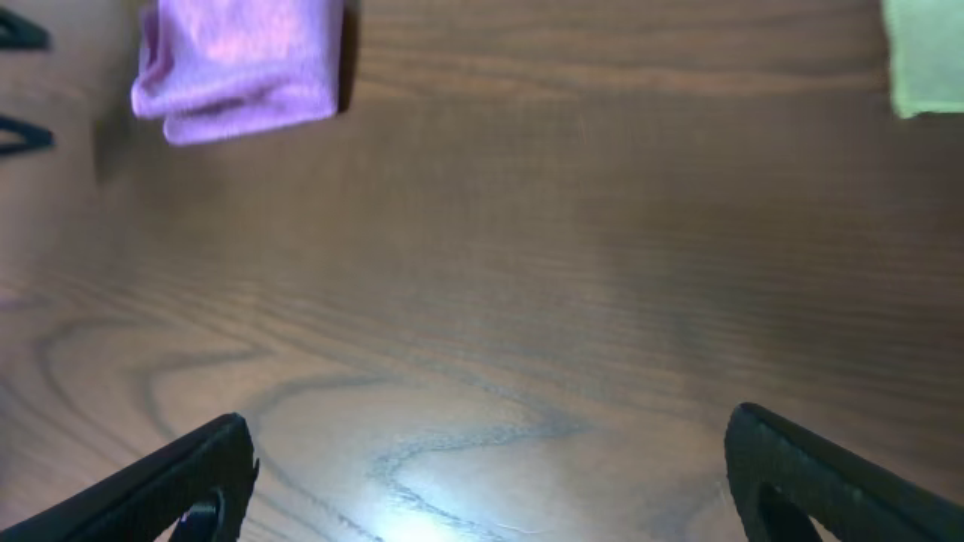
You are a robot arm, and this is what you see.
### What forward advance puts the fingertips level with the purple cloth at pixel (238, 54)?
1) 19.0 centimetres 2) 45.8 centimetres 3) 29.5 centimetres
3)

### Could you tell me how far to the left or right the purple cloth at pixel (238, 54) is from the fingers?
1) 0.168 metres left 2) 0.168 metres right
1)

